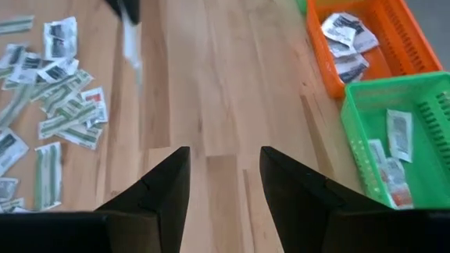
Distance from the fingertips to the green basket near <403, 144>: 0.284 meters.
The orange basket near <364, 34> sits 0.349 meters from the gripper's fingertips.
